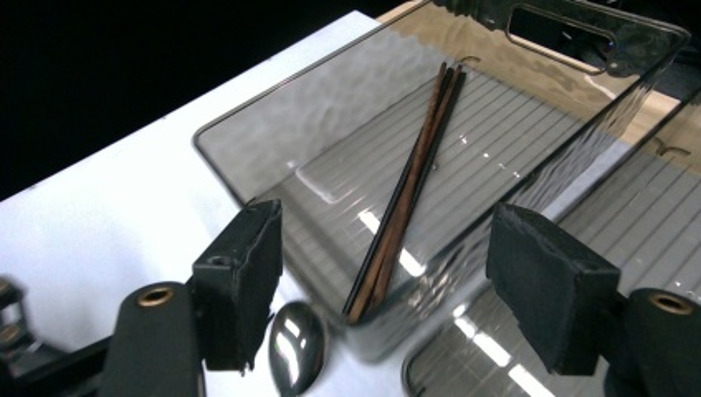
- 3D distance between the spot at pixel (470, 179) and the spot at pixel (270, 116): 15 cm
- range to the spot at pixel (476, 197): 25 cm
- camera range to the spot at pixel (17, 295): 17 cm
- range to the spot at pixel (270, 116): 24 cm
- Euclidean distance the spot at pixel (164, 62) to the spot at pixel (369, 96): 25 cm
- depth at the spot at pixel (369, 96): 29 cm
- range to the spot at pixel (164, 62): 40 cm
